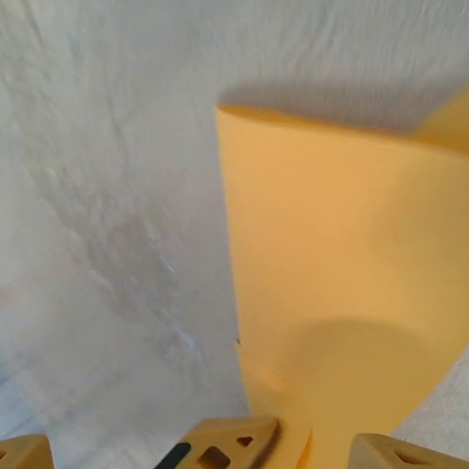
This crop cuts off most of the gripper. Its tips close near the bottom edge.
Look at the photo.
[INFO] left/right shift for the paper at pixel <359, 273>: Right by 4.4 centimetres.
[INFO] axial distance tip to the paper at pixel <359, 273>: 5.4 centimetres.
